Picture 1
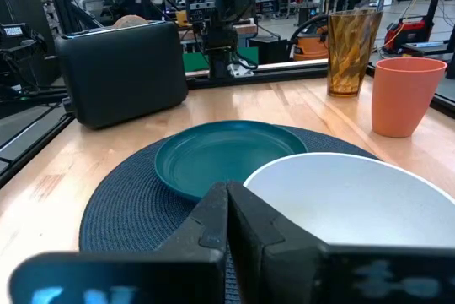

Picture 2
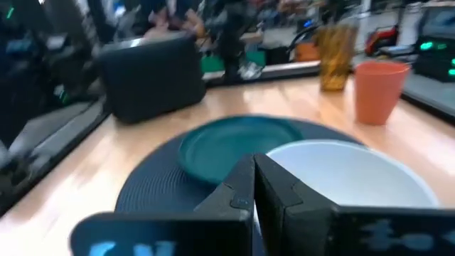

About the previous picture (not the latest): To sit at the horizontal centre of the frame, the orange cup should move left.
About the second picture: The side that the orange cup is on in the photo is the right.
